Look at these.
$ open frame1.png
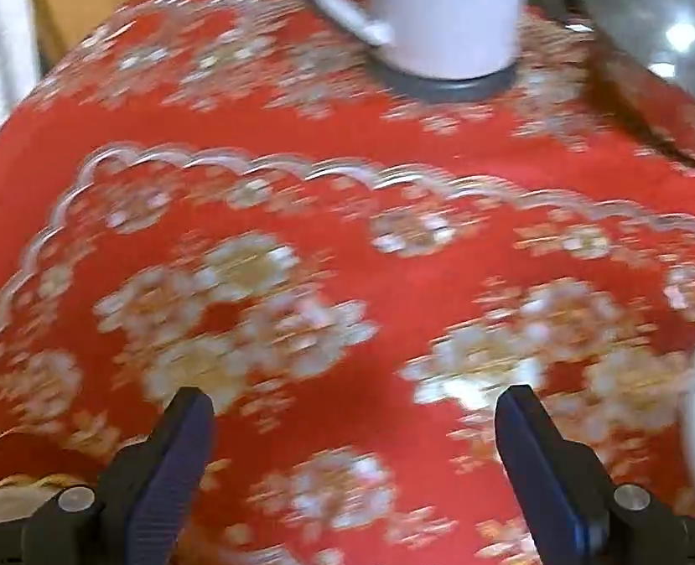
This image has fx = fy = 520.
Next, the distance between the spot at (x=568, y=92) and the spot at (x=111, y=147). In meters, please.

0.404 meters.

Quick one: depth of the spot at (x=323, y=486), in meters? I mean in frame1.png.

0.250 meters.

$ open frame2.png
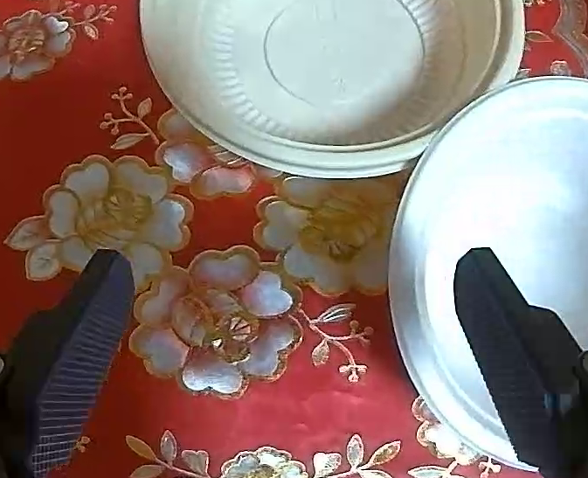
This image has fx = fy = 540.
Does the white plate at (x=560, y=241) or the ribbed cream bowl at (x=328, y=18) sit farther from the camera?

The ribbed cream bowl.

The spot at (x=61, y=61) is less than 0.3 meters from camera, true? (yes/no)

Yes.

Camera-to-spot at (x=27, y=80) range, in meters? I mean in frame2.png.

0.223 meters.

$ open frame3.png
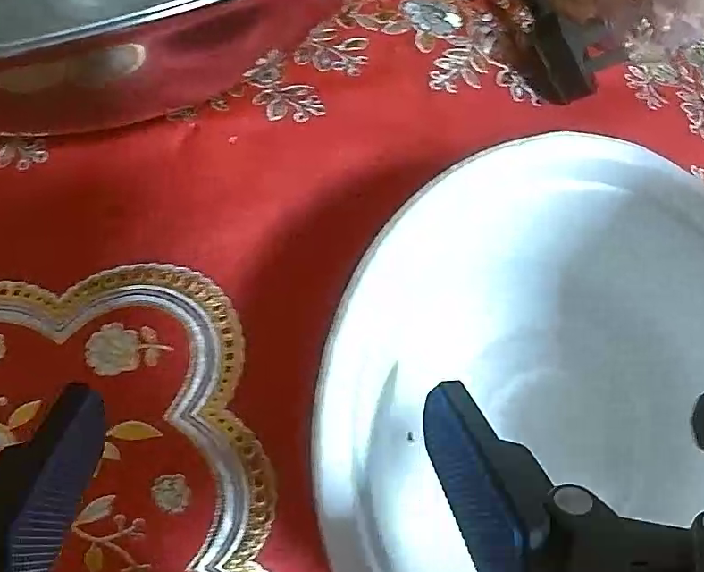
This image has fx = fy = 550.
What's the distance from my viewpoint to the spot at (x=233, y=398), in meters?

0.156 meters.

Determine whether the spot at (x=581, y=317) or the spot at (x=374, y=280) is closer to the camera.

The spot at (x=374, y=280).

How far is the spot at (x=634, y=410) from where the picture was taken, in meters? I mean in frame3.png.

0.166 meters.

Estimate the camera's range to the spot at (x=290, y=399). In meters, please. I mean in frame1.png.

0.277 meters.

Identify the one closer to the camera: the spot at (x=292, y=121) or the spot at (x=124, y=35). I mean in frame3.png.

The spot at (x=124, y=35).

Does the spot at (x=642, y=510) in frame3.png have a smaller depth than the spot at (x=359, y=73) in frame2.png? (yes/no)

Yes.

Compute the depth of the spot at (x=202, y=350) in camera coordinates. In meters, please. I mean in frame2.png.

0.198 meters.

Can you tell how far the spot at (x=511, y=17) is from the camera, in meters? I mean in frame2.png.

0.176 meters.

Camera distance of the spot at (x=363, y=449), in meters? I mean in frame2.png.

0.190 meters.

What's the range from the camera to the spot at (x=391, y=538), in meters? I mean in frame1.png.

0.233 meters.

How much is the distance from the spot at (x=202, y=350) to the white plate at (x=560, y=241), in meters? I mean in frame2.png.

0.144 meters.

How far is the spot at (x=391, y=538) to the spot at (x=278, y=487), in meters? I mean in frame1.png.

0.063 meters.

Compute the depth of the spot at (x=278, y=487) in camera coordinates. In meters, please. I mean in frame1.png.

0.251 meters.

